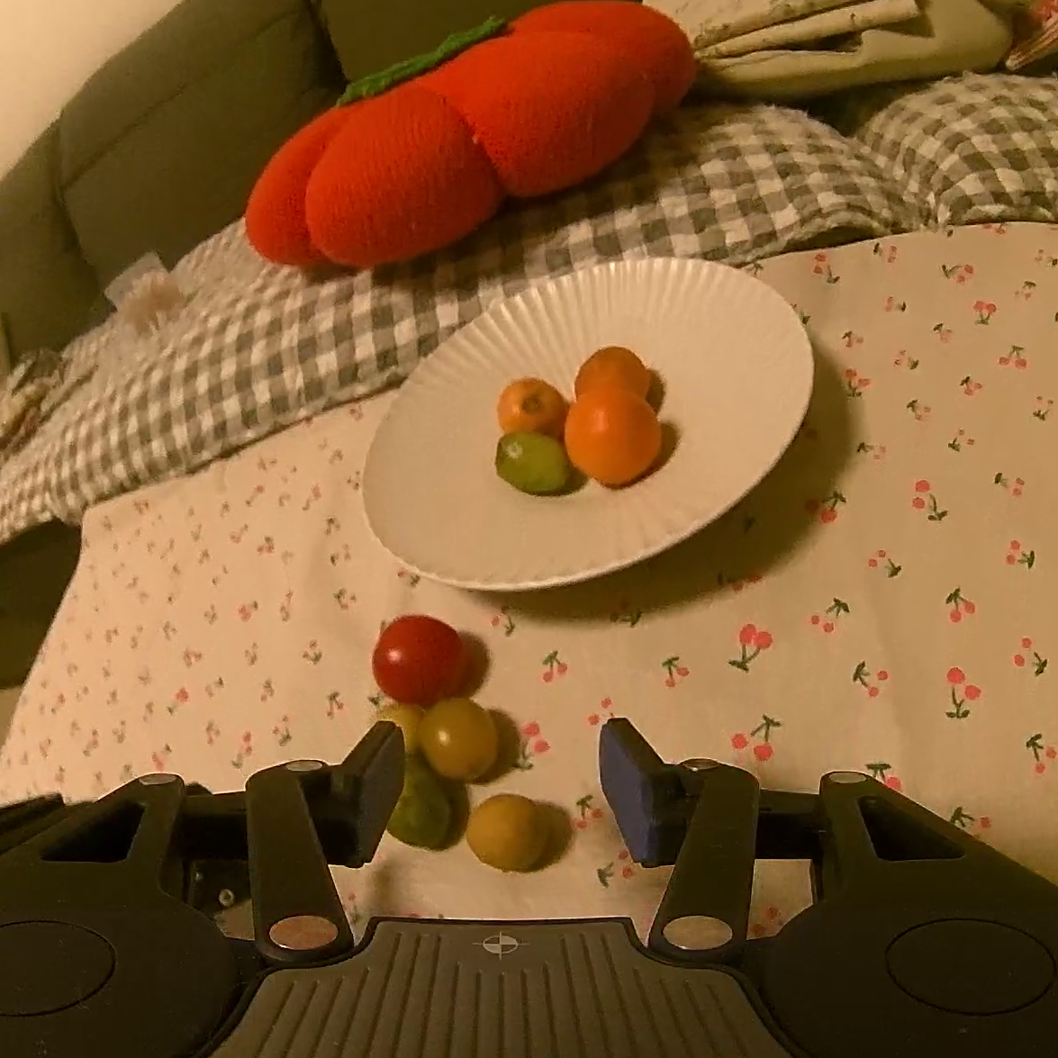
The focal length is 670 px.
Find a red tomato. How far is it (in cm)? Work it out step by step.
Location: (419, 657)
Endpoints: (416, 705), (429, 617)
Size in the image = sqrt((429 - 416)**2 + (705 - 617)**2) = 89 px
Real size ~ 3.6 cm
Depth = focal length * real size / size in the image = 670 * 3.6 / 89 = 27.1 cm
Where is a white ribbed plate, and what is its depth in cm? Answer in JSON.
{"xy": [727, 313], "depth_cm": 28.8}
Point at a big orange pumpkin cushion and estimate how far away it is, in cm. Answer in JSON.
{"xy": [475, 124], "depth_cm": 33.3}
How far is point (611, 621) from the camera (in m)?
0.256
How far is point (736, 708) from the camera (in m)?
0.214
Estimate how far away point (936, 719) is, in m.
0.178
